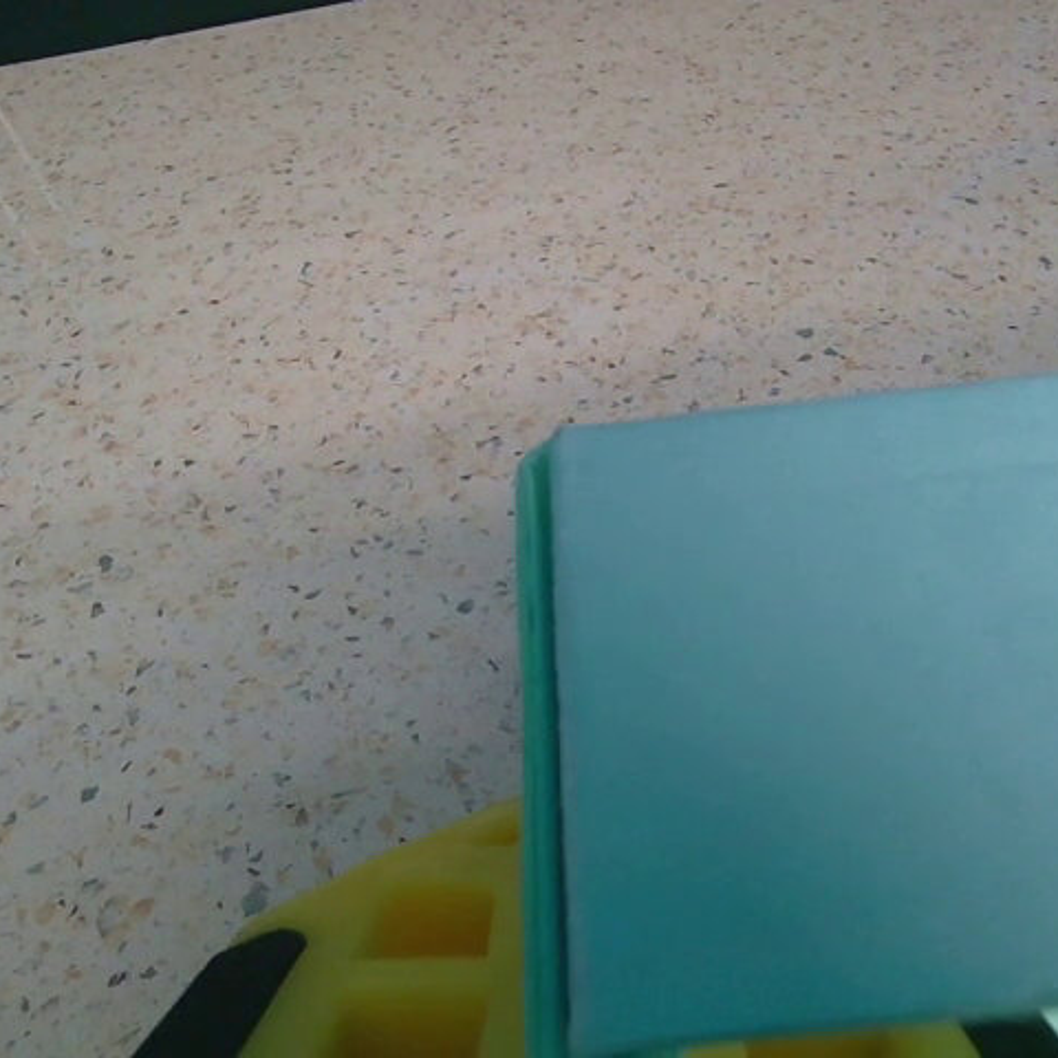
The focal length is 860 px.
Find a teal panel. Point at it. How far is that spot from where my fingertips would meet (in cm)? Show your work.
Where the fingertips would meet: pixel (606, 843), depth ≈ 9.3 cm
Teal panel: pixel (904, 706), depth ≈ 5.4 cm
Ahead = object depth − fingertip depth = 5.4 − 9.3 = -3.9 cm
Right of the fingertips ≈ 1.8 cm
Down from the fingertips ≈ -2.3 cm
Straight-line distance = √(ahead² + right² + down²) = √((-3.9)² + 1.8² + (-2.3)²) = 4.9 cm
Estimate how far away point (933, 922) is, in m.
0.05
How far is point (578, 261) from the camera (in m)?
0.24
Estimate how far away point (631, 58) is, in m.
0.31
